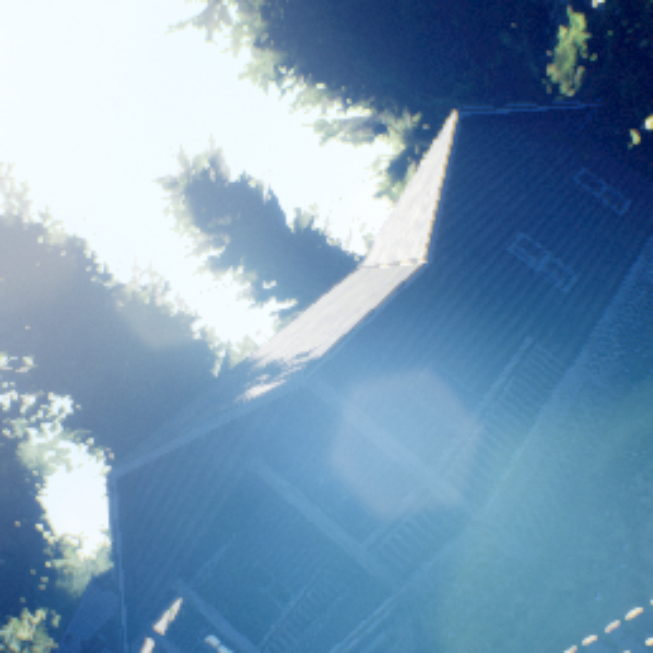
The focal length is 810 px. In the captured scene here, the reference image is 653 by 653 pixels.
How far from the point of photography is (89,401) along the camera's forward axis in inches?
1040

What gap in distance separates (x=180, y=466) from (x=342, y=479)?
245 inches

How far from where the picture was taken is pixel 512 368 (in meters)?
16.8

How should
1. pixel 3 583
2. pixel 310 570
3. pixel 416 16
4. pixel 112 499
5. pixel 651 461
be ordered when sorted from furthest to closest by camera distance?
pixel 3 583, pixel 416 16, pixel 310 570, pixel 112 499, pixel 651 461

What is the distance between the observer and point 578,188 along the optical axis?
2167 cm

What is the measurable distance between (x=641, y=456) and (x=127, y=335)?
18.7m

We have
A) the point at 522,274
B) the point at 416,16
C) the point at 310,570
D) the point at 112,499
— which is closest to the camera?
the point at 112,499

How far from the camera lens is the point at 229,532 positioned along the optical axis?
2114 centimetres

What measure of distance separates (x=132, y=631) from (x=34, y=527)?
13.3m

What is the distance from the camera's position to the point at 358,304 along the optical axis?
15441 millimetres

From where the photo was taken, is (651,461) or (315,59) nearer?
(651,461)

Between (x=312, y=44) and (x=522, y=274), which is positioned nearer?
(x=522, y=274)

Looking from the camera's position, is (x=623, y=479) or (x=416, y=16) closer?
(x=623, y=479)

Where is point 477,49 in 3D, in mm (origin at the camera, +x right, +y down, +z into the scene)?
(4688, -8763, 26494)

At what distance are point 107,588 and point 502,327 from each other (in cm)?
3426

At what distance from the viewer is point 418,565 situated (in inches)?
585

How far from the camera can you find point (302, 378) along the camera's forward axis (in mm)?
12060

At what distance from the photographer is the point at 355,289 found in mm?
18463

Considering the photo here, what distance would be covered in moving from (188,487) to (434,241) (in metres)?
6.82

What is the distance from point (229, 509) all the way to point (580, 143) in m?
14.3

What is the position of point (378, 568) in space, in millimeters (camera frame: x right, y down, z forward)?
(868, 4230, 14070)

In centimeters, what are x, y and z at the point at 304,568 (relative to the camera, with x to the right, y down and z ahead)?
(-68, 701, 2318)

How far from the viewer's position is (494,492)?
42.6 feet
